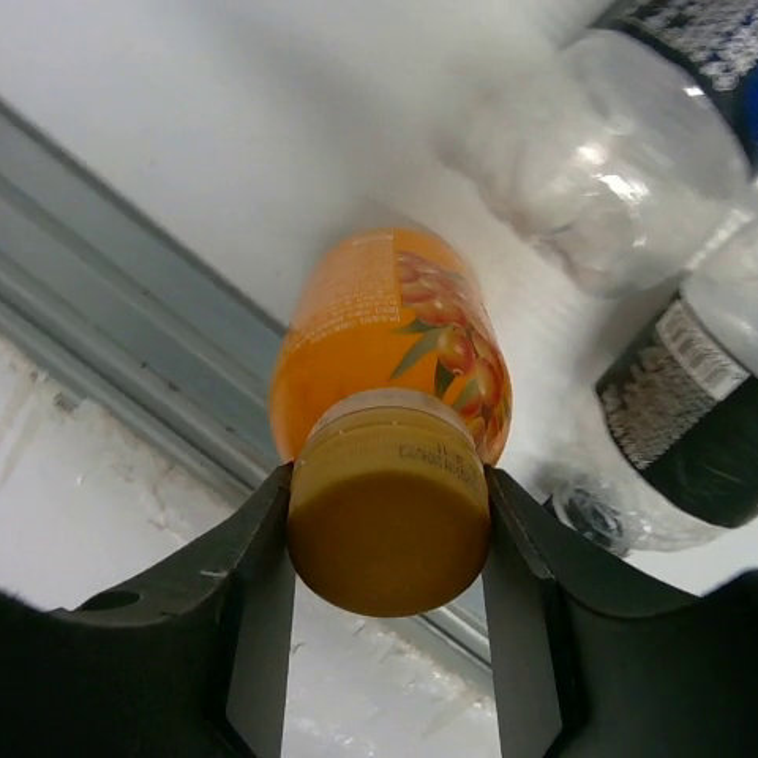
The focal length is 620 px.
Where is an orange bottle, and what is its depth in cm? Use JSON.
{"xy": [392, 395], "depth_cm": 12.8}
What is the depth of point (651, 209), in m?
0.15
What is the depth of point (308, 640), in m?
0.28
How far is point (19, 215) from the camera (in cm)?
23.4
